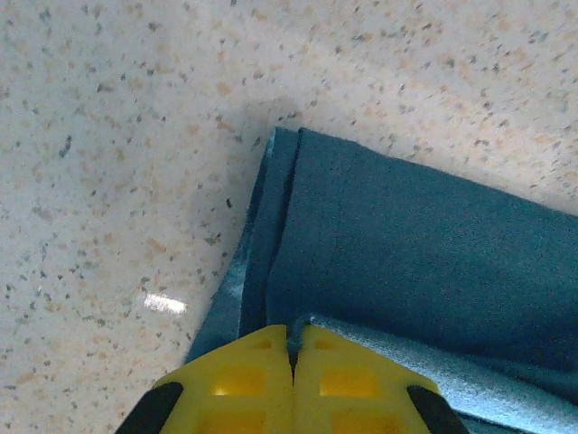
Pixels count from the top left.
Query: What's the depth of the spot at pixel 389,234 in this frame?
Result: Around 13.1 centimeters
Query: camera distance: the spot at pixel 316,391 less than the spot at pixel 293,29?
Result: Yes
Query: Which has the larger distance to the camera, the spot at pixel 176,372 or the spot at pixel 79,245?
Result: The spot at pixel 79,245
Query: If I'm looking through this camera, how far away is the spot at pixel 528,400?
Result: Around 14.0 centimeters
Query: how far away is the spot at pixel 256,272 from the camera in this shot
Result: Around 12.3 centimeters
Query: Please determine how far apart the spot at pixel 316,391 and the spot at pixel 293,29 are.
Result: Around 10.8 centimeters
